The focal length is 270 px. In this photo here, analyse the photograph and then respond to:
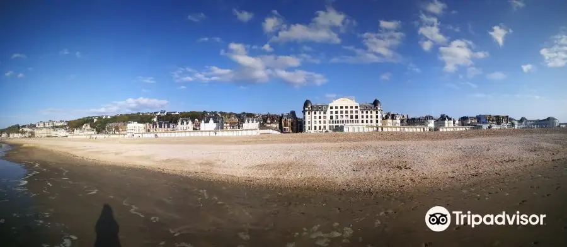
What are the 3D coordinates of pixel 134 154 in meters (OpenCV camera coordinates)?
(-15.14, 3.10, 27.72)

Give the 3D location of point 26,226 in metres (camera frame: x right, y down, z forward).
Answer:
(-7.58, 3.04, 8.04)

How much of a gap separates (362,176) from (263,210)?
6.15 meters

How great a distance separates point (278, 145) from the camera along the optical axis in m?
27.9

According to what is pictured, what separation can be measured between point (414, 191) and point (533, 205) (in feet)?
11.0

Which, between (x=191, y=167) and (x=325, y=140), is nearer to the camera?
(x=191, y=167)

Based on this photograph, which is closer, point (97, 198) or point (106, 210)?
point (106, 210)

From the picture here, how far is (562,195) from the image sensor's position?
863 cm

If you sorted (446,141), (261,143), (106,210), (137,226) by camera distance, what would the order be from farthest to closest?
(261,143), (446,141), (106,210), (137,226)

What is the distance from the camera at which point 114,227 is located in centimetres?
776

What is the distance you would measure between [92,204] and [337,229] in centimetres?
903

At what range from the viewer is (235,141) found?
1529 inches

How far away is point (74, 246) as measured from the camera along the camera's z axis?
6547mm

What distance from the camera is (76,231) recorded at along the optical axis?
24.6ft

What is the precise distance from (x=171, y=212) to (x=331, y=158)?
11004mm

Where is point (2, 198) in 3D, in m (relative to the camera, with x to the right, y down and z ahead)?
(-11.84, 3.15, 11.51)

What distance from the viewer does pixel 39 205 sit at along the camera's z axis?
10281 millimetres

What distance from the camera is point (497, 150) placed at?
60.8 ft

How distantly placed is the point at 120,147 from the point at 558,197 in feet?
136

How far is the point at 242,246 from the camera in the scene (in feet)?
20.9

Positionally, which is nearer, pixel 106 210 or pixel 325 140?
pixel 106 210

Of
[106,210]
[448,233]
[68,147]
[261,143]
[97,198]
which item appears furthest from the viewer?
[68,147]

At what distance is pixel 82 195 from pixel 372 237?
11773 mm
